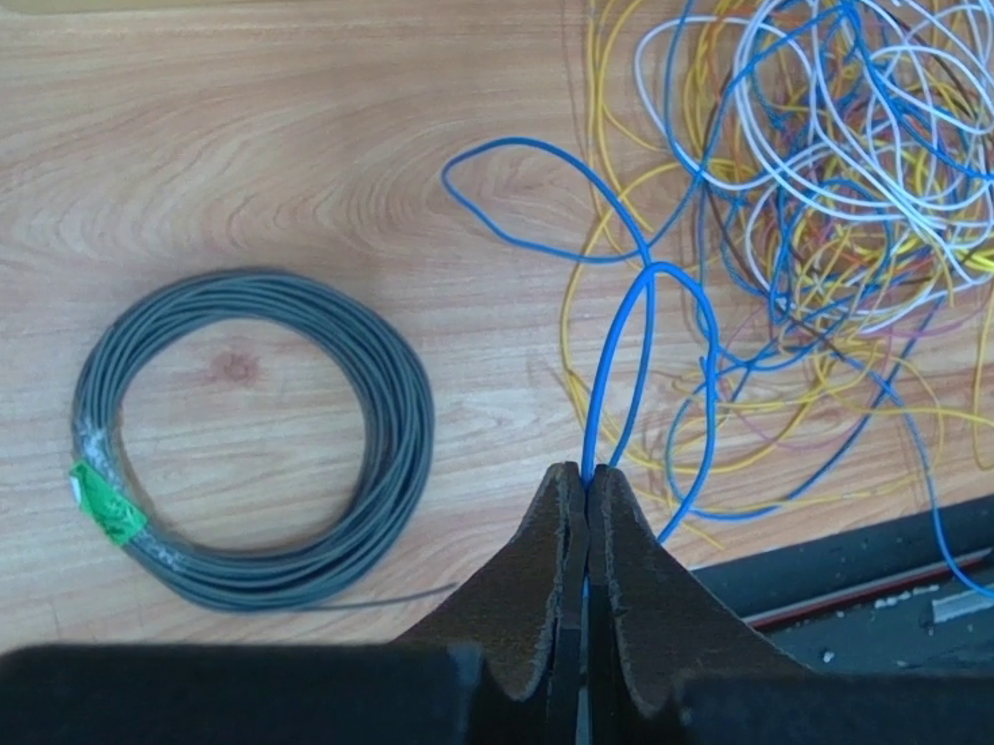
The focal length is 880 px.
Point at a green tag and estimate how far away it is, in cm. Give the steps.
Location: (122, 520)
Endpoints: (71, 471), (135, 535)
Span in the image = √((135 − 71)² + (535 − 471)²) = 91 px
Actual span ≈ 2.9 cm
Depth = focal length × actual span / span in the image = 880 × 2.9 / 91 = 28.0 cm
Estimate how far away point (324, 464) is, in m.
0.326
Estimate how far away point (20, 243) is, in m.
0.283
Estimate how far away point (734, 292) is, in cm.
38.4
